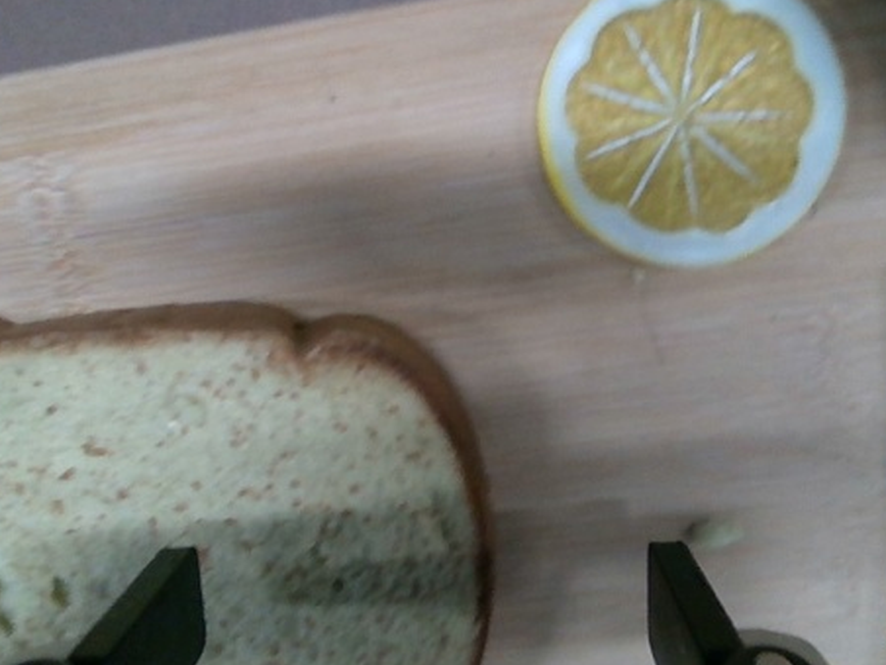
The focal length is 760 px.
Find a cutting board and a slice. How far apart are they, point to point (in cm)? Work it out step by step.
Cutting board: at (336, 163), depth ≈ 15.6 cm
Slice: at (692, 104), depth ≈ 14.5 cm
Difference in the image plane ≈ 7.1 cm
Depth difference = 15.6 - 14.5 = 1.1 cm
Straight-line distance = √(difference in the image plane² + depth difference²) = √(7.1² + 1.1²) = 7.2 cm
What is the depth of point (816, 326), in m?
0.157
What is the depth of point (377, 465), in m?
0.152
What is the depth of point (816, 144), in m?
0.145
